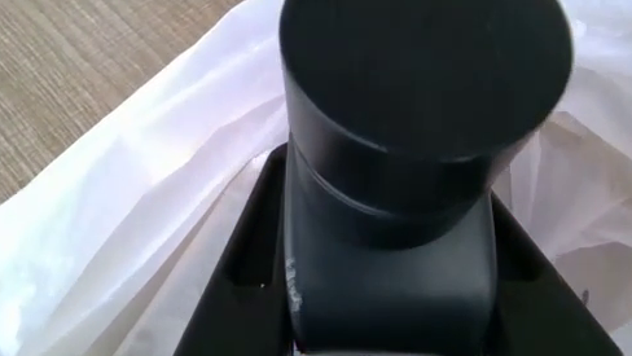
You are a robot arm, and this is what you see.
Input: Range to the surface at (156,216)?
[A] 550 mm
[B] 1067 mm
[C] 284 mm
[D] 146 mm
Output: D
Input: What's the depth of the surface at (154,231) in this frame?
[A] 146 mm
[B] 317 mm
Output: A
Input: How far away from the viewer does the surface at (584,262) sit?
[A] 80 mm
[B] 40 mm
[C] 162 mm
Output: C
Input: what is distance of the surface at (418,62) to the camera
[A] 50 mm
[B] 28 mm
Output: A
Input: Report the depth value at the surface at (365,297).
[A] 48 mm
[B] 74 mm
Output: B
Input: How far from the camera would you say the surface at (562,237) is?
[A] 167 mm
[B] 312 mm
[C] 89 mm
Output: A
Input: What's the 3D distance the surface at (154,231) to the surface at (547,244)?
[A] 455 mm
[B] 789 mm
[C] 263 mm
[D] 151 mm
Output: D
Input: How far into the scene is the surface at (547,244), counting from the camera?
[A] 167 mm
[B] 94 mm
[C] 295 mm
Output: A
